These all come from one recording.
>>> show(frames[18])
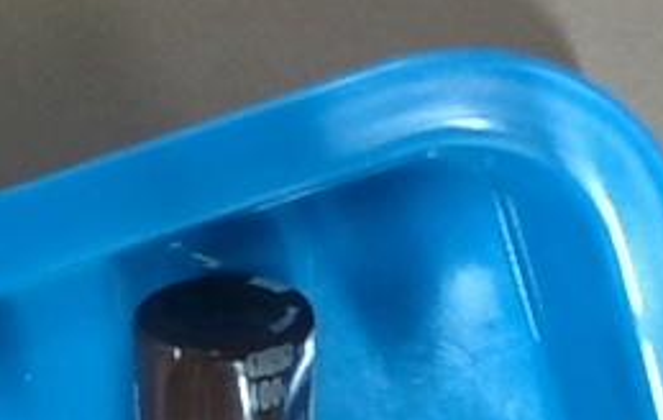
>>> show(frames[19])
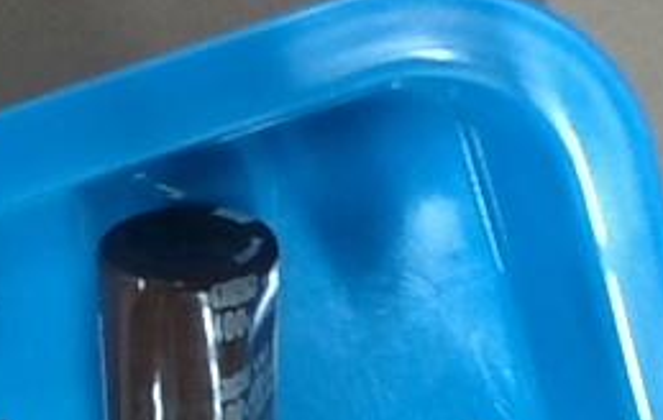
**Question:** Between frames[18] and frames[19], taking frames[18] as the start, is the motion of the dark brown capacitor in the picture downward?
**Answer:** no

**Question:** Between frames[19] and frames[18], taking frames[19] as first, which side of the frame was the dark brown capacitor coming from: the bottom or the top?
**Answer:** the top

